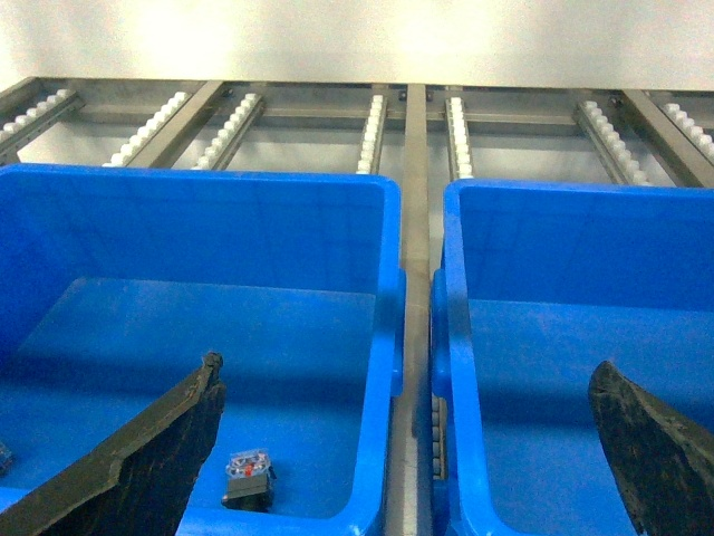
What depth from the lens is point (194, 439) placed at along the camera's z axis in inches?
3.40

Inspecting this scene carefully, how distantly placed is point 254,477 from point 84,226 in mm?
349

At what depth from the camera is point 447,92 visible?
991 mm

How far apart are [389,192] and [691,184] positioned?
613mm

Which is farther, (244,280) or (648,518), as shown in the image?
(244,280)

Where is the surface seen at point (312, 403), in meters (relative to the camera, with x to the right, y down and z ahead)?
(-0.050, 0.126, 0.436)

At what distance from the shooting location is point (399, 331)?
323 millimetres

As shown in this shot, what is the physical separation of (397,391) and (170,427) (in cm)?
24.2

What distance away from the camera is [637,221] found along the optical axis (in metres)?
0.430

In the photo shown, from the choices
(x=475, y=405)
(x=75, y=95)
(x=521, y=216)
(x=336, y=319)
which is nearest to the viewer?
(x=475, y=405)

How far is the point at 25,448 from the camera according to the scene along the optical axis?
0.410 meters

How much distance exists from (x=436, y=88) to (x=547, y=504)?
0.873 m

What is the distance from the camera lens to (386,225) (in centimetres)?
38.2

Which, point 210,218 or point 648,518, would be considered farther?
point 210,218

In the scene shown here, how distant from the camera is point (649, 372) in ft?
1.498

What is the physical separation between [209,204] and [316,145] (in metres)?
0.661

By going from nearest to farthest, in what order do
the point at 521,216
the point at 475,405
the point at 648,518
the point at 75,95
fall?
the point at 648,518, the point at 475,405, the point at 521,216, the point at 75,95

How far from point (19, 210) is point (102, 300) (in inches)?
5.06

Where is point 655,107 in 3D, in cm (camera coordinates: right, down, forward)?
(58.5, -33.6, 89.0)

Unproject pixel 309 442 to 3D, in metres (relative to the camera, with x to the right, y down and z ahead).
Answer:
(-0.049, 0.152, 0.404)

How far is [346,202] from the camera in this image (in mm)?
441

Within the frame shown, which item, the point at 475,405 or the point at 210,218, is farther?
the point at 210,218

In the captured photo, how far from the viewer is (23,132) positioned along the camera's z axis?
36.72 inches
